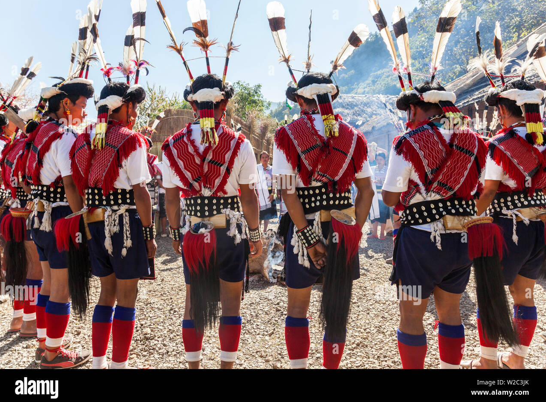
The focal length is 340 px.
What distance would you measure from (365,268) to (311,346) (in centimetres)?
269

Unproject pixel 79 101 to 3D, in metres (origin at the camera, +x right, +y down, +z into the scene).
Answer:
(-1.64, -0.84, 2.87)

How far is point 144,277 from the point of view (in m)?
2.49

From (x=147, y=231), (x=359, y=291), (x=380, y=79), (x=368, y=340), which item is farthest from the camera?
(x=380, y=79)

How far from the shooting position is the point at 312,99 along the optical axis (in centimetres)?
222

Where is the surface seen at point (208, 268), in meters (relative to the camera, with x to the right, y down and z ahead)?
(-0.41, 0.43, 2.16)

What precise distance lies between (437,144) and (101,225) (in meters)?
2.29

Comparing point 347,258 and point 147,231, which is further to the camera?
point 147,231

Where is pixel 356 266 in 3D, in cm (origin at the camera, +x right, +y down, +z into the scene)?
(54, 42, 218)

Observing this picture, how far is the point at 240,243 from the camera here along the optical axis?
7.43 feet

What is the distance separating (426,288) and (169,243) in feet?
20.6

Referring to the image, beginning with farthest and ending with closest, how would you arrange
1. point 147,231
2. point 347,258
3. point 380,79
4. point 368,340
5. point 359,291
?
point 380,79
point 359,291
point 368,340
point 147,231
point 347,258

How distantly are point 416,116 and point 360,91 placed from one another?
5025cm

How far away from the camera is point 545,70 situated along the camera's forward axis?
3065 mm

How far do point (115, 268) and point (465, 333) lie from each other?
10.3 ft

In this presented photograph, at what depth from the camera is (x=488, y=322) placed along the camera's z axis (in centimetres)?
219

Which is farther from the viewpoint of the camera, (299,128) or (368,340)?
(368,340)

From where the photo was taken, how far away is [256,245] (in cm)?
245

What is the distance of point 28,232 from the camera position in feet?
10.6

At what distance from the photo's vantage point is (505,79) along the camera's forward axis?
162 inches

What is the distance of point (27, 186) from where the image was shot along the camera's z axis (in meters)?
3.02

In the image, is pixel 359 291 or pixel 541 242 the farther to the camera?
pixel 359 291

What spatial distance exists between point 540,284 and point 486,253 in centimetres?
352
